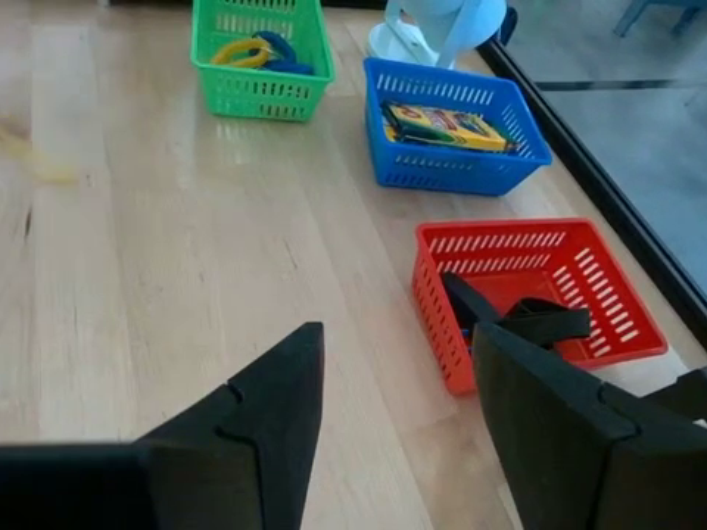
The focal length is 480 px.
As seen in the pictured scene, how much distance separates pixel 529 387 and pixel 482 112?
44.2cm

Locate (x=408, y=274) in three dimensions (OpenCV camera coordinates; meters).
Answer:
(0.042, 0.007, 0.367)

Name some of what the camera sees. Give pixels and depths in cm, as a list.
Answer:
- red basket (539, 302): 35.1 cm
- blue basket (454, 131): 41.5 cm

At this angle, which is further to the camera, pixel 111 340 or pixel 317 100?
pixel 317 100

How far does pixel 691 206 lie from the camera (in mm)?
2003

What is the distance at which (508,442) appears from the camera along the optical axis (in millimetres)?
88

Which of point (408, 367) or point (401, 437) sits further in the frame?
point (408, 367)

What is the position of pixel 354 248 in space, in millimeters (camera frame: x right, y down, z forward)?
(1, -13, 369)

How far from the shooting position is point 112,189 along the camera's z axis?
347mm

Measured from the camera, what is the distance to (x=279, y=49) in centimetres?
46.8

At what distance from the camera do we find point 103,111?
38.7cm

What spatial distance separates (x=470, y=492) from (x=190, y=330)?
7.75 inches

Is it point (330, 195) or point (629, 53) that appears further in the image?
point (629, 53)

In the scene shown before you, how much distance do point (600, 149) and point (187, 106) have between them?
212.9 centimetres

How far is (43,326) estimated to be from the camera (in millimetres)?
281

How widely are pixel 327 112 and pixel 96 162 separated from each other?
0.20 metres

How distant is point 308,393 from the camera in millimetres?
85

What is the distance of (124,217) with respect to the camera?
1.104ft
